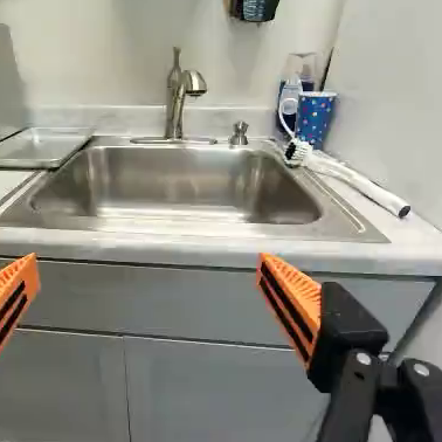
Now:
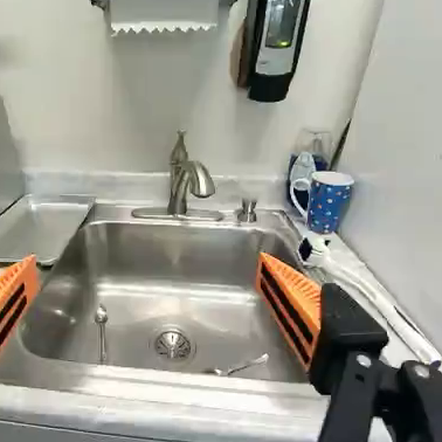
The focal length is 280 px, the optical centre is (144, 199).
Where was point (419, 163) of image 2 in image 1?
[391, 53]
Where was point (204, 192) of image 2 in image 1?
[196, 89]
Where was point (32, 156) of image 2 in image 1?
[35, 92]
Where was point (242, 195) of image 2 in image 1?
[234, 123]
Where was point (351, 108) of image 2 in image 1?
[335, 31]
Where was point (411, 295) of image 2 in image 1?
[386, 173]
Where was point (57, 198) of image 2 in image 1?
[59, 130]
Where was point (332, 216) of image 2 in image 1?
[317, 131]
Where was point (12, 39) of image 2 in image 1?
out of view
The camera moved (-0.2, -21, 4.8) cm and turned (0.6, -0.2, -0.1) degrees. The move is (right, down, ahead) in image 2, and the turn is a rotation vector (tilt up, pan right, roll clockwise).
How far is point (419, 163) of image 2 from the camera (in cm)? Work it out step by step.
In image 1: (391, 53)
Lens distortion: too large to triangulate
Depth ≈ 47.9 cm
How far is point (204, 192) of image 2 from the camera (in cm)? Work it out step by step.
In image 1: (196, 89)
Lens distortion: small
With the camera's turn undone = (196, 89) rotated by (-0.6, 0.2, 0.1) degrees = (197, 92)
Shift in y = 92 - 192 = -100 px
Pixels from centre = 92 - 199 = -107 px
Depth = (focal length * move down - pixels from centre * move ahead) / shift = (280 * (-21) - (-107) * 4.8) / (-100) = (-5880 - (-513.6)) / (-100) = -5366.4 / (-100) = 53.7 cm
